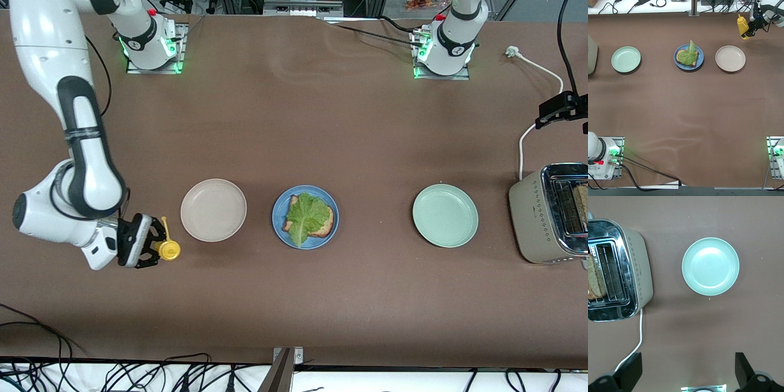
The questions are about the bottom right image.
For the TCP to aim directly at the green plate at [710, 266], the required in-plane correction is 5.1cm right and 13.1cm up.
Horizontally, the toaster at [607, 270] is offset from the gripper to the left.
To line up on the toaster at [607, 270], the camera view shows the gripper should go up.
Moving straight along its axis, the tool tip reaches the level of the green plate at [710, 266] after 41.1cm.
